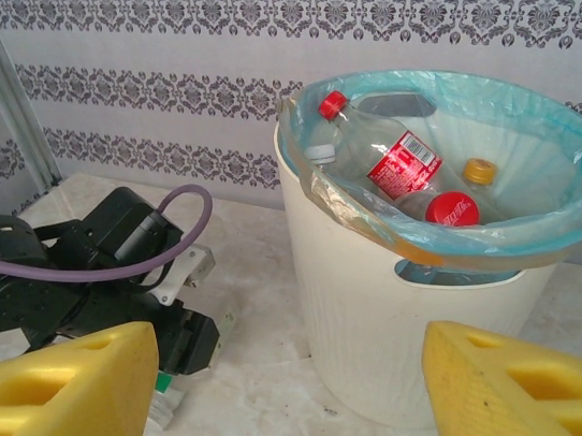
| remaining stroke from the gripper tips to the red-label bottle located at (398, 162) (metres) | 0.297 |
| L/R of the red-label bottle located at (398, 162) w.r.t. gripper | right |
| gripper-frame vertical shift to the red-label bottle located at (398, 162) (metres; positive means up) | -0.083 |
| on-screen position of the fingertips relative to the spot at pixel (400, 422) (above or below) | above |
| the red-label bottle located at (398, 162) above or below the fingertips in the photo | above |
